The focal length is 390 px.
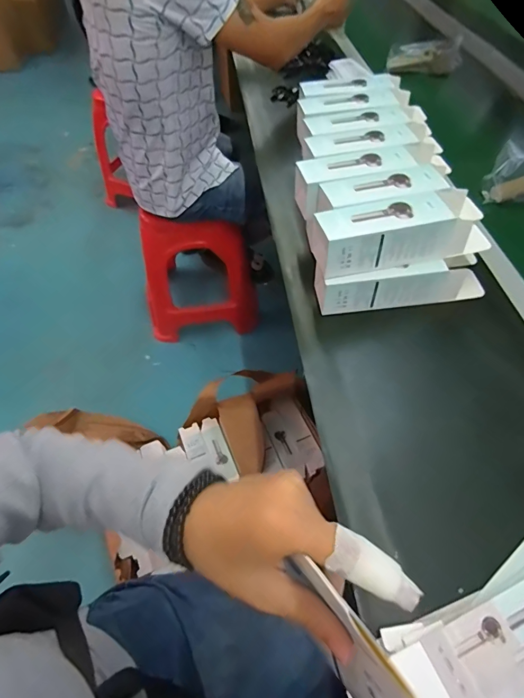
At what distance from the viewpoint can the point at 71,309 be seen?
6.139 feet

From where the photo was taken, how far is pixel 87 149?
2306mm

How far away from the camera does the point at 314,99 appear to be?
66.7 centimetres

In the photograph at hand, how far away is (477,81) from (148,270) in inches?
40.47

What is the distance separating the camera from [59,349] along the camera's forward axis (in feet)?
6.167

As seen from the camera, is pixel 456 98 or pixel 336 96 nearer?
pixel 336 96

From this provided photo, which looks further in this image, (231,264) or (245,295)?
(245,295)

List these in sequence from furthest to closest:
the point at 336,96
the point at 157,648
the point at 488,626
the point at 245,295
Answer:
the point at 245,295 → the point at 336,96 → the point at 157,648 → the point at 488,626

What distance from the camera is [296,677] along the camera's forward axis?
1.424 feet

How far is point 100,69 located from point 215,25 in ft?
0.818

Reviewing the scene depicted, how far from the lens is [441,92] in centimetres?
102.9

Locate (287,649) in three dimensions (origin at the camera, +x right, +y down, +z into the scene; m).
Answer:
(0.028, 0.333, 0.433)

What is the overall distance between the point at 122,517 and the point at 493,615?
306 mm

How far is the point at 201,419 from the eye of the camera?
1177mm

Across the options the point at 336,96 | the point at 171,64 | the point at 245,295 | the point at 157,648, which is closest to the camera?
the point at 157,648

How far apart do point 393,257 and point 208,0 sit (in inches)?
23.46

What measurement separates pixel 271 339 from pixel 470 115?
873mm

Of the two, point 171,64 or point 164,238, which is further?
point 164,238

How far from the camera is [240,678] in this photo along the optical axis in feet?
1.380

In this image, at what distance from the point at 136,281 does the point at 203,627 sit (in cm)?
169.4

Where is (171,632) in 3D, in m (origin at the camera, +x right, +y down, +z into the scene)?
(-0.099, 0.310, 0.428)

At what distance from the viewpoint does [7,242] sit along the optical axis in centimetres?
178.1

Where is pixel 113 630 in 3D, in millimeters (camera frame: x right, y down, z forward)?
(-155, 295, 409)
